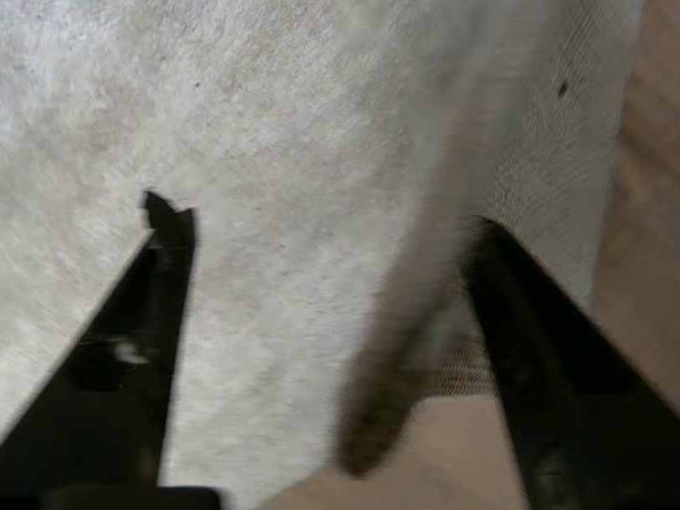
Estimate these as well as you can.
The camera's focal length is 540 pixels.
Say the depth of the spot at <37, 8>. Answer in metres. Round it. 0.28 metres
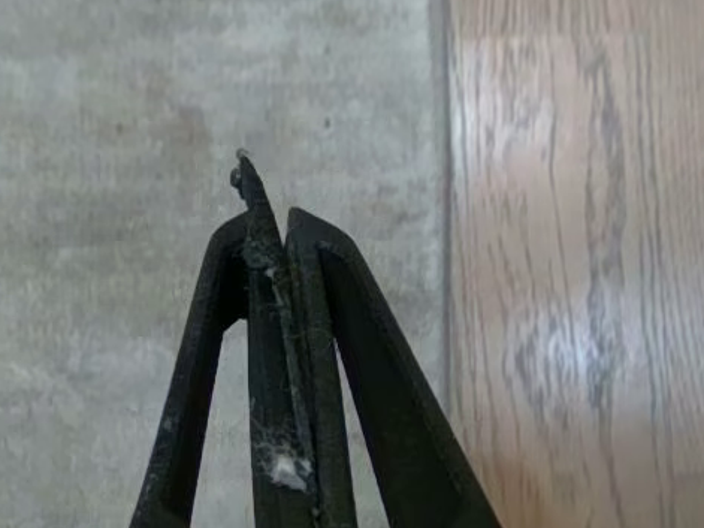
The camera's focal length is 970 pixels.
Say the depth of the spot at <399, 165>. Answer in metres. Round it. 0.66 metres
